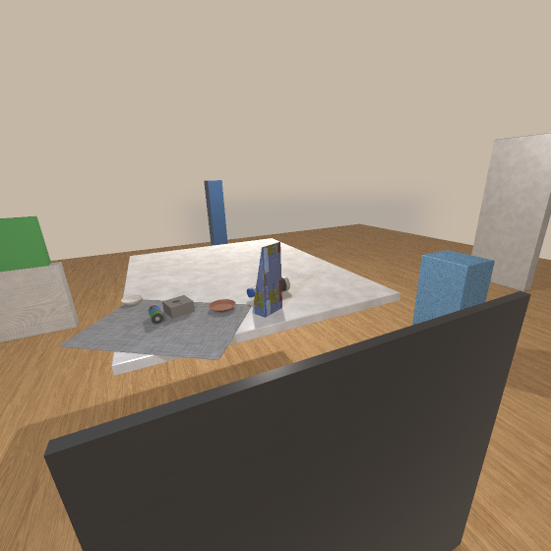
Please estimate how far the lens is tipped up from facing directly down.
about 71 degrees
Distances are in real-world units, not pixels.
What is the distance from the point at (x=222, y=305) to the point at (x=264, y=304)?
about 15.7 centimeters
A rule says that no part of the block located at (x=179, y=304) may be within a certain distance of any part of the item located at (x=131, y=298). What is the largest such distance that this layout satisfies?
about 12.3 centimeters
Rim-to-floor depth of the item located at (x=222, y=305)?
about 1.0 centimeters
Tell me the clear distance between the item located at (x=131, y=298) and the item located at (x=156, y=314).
about 11.9 centimeters
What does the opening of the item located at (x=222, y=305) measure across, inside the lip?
about 7.8 centimeters
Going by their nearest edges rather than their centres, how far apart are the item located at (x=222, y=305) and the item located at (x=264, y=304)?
about 5.9 centimeters
